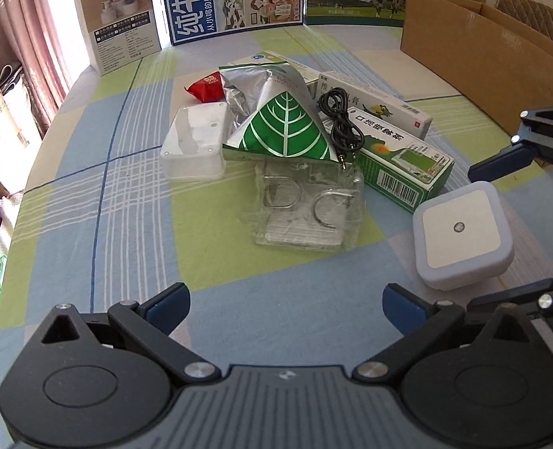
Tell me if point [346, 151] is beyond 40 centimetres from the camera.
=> no
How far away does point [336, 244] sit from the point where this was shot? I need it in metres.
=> 0.195 metres
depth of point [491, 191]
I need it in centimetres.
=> 15.1 centimetres
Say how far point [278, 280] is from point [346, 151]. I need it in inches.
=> 4.2 inches
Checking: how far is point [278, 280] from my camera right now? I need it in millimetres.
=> 189 millimetres
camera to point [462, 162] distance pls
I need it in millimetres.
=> 254 millimetres
